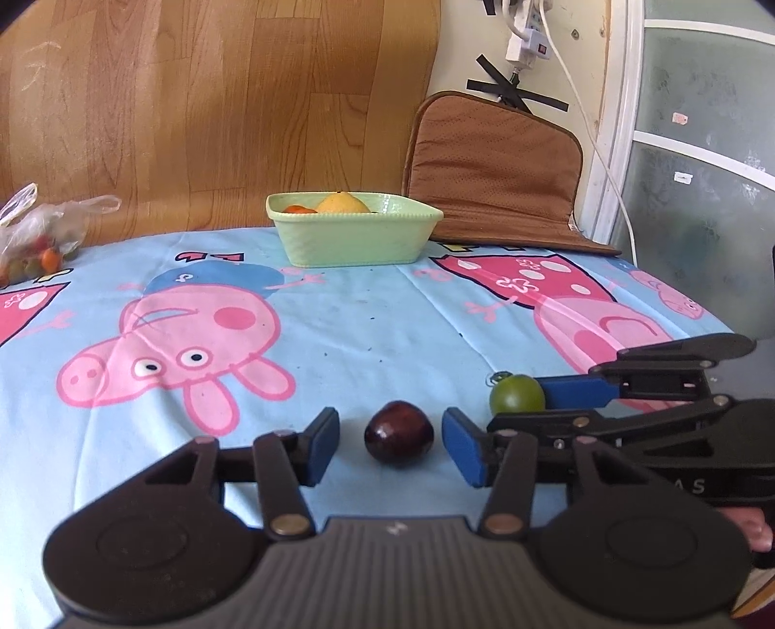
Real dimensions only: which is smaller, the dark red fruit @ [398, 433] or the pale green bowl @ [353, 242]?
the dark red fruit
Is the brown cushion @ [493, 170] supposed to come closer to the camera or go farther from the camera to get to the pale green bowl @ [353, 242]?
closer
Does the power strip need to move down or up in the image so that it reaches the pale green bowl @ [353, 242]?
down
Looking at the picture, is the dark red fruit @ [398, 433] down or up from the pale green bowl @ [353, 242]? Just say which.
down
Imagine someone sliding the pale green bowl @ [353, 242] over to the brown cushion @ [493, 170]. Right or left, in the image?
right
